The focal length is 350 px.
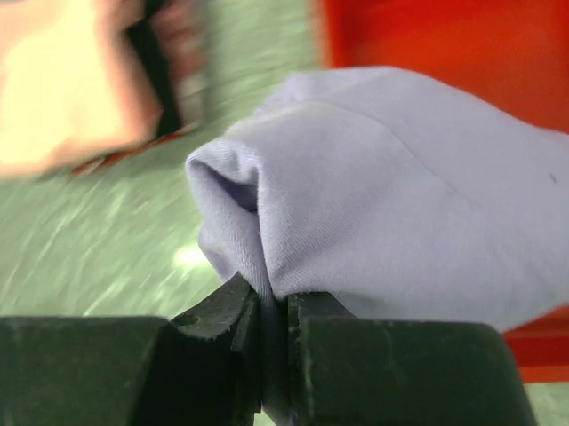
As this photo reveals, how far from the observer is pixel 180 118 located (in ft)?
1.39

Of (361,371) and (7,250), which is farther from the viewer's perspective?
(7,250)

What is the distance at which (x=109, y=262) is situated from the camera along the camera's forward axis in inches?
19.88

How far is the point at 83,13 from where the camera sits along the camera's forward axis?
15.99 inches

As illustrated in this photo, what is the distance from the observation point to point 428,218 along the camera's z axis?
134 millimetres

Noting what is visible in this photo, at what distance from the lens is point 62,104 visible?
41.4cm

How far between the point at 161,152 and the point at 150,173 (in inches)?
1.36

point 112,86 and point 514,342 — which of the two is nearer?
point 514,342

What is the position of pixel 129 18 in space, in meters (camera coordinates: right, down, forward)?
(-0.182, -0.217, 0.387)

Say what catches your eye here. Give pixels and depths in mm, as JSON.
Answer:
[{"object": "lavender cloth", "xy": [382, 204], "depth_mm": 129}]

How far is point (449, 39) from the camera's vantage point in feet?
1.33

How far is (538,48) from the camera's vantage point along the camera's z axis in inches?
14.89

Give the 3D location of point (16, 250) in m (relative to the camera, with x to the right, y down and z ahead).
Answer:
(-0.449, 0.064, 0.563)

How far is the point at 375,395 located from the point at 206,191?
92 mm

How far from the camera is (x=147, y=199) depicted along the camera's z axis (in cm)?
49.9

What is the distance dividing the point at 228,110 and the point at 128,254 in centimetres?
24.9

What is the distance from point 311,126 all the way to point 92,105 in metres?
0.36

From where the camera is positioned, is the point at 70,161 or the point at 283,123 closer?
the point at 283,123
